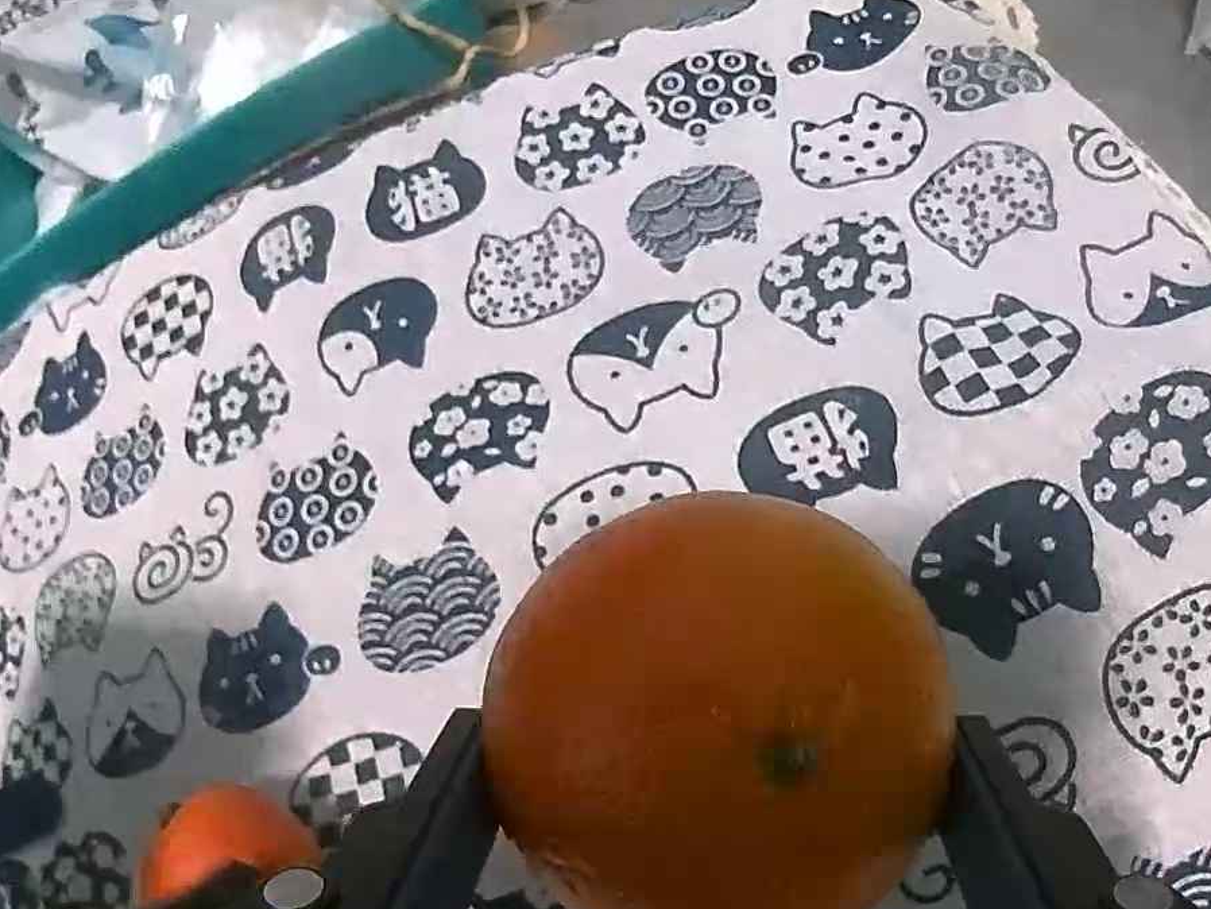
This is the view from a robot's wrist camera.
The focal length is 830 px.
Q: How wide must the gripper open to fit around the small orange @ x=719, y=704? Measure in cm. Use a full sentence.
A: The real-world width of the small orange @ x=719, y=704 is close to 6.0 centimeters.
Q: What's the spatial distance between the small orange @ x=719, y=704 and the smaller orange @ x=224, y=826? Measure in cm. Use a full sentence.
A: As the crow flies, the small orange @ x=719, y=704 to the smaller orange @ x=224, y=826 is 12.7 centimeters.
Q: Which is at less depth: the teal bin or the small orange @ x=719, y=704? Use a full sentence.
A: Comparing how far the teal bin and the small orange @ x=719, y=704 are from the camera, the nearer is the small orange.
